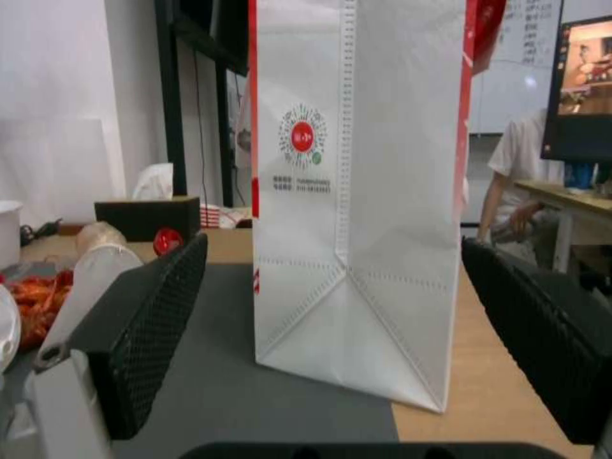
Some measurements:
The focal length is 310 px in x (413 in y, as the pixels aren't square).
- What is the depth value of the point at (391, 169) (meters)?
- about 0.260 m
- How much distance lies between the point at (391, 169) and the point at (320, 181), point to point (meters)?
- about 0.065 m
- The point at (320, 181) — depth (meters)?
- about 0.286 m
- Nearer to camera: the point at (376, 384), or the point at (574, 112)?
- the point at (376, 384)
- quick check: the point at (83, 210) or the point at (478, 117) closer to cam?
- the point at (83, 210)
